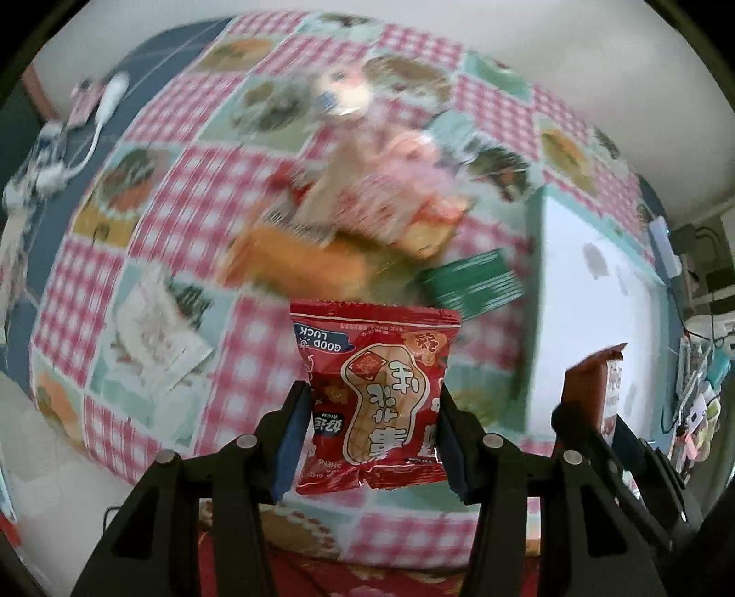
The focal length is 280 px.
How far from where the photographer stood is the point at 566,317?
223mm

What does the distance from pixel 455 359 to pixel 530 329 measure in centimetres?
6.8

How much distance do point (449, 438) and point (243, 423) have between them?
0.141 meters

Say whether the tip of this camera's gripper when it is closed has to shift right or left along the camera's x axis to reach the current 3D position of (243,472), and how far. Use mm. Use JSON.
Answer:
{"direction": "left", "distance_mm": 34}

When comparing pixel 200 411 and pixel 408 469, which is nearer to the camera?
pixel 408 469

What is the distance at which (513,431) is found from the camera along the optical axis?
197 millimetres

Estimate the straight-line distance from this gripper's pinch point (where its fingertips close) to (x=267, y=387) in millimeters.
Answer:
83

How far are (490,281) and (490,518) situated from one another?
16.8 cm

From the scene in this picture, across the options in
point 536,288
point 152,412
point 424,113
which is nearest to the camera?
point 152,412

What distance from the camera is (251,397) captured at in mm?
175

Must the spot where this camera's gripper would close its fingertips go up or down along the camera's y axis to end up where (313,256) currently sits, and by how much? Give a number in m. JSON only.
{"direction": "up", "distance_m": 0.068}

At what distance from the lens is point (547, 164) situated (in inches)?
10.30

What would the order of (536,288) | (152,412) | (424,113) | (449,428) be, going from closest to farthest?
(449,428), (152,412), (536,288), (424,113)

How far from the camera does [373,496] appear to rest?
166 millimetres

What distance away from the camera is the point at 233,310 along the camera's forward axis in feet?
0.603

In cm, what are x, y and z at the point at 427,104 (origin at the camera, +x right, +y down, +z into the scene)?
(6.9, -23.7, 24.6)

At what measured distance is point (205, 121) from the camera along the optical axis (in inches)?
8.12

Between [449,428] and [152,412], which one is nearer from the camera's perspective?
[449,428]

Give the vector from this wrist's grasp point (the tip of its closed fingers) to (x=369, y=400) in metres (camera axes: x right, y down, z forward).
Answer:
(0.001, -0.002, -0.025)

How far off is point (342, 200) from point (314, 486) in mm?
141

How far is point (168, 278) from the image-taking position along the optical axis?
0.179 meters

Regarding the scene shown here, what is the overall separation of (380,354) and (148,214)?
23.8cm

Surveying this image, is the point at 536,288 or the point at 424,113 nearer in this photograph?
the point at 536,288

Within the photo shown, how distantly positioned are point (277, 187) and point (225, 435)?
0.630 ft

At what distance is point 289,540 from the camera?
0.149 m

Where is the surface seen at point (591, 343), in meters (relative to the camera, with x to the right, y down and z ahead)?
(0.235, 0.029, 0.224)

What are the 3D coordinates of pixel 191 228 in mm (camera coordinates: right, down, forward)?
(-141, -70, 188)
